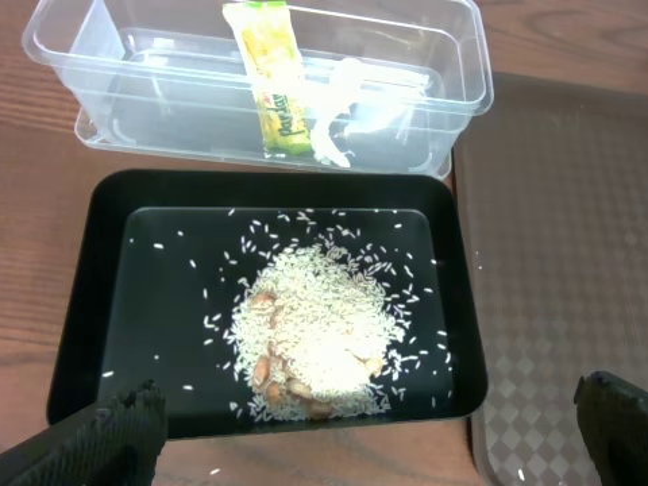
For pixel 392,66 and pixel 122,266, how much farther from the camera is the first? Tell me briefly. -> Around 81mm deeper.
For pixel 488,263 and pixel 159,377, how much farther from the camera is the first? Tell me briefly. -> Around 54mm deeper.
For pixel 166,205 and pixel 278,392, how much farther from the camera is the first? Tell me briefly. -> Around 58mm deeper.
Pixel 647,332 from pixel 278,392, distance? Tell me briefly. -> approx 311mm
